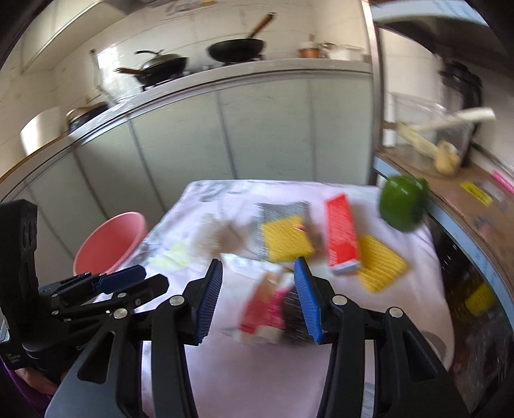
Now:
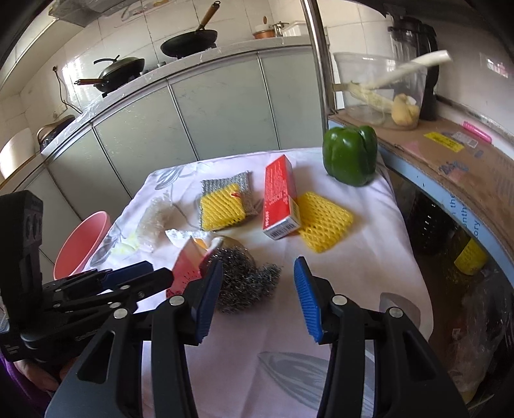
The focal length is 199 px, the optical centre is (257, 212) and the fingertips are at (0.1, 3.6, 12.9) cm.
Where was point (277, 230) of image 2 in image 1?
[344, 270]
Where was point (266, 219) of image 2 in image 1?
[330, 257]
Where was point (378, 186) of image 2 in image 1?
[422, 234]
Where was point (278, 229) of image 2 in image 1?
[344, 270]
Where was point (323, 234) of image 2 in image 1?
[378, 276]
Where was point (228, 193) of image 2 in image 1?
[292, 225]
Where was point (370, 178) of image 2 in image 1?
[416, 226]
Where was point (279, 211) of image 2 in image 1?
[344, 252]
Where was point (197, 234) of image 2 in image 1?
[265, 266]
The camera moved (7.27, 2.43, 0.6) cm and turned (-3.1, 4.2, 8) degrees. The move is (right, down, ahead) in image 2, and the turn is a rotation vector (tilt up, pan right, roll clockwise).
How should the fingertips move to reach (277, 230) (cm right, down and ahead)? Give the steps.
Match in image 1: (344, 270)
Lens distortion: too large to triangulate
Depth: about 22.5 cm
Right of the camera = (x - centre x) * depth / focal length = (277 - 257) * 22.5 / 199 = 2.3 cm
Down from the camera = (y - centre y) * depth / focal length = (230 - 212) * 22.5 / 199 = 2.0 cm
Offset = (right, down, depth) - fingertips = (2.3, 2.0, 22.5) - (0.1, 3.6, 12.9) = (2.2, -1.6, 9.6) cm
Would the fingertips close on that exact spot? no
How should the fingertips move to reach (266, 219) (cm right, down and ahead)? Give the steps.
Match in image 1: (330, 257)
Lens distortion: too large to triangulate
Depth: about 23.6 cm
Right of the camera = (x - centre x) * depth / focal length = (266 - 257) * 23.6 / 199 = 1.1 cm
Down from the camera = (y - centre y) * depth / focal length = (219 - 212) * 23.6 / 199 = 0.8 cm
Offset = (right, down, depth) - fingertips = (1.1, 0.8, 23.6) - (0.1, 3.6, 12.9) = (1.0, -2.8, 10.7) cm
Would the fingertips close on that exact spot? no
